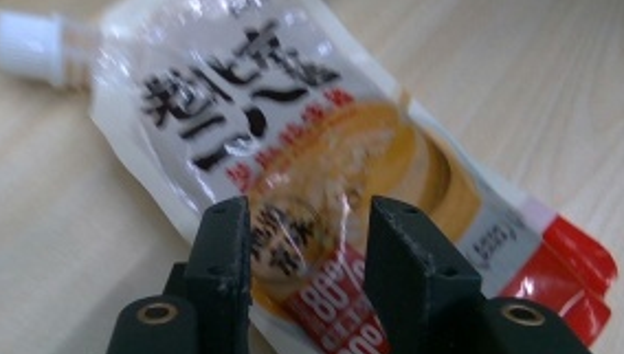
In camera coordinates, the spot at pixel (x=508, y=198) has a depth of 14.0 cm.
From where the picture was taken, the flat glossy spout pouch @ (x=319, y=163) is about 13.0 cm away.
Seen from the camera, the spot at pixel (x=220, y=69) lies at a depth of 14.9 cm.
The spot at pixel (x=260, y=348) appears at a camera distance of 12.1 cm.
The camera depth at the spot at pixel (x=319, y=291) is 11.4 cm.
From the viewpoint of this photo, the spot at pixel (x=190, y=73) is 14.5 cm away.
The z-distance from the camera to the spot at pixel (x=25, y=291) is 11.5 cm.
